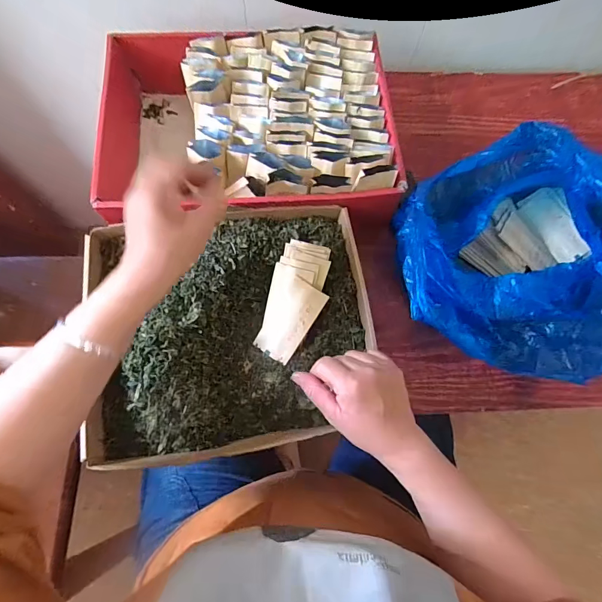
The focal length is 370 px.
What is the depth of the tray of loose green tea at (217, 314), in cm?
46.8
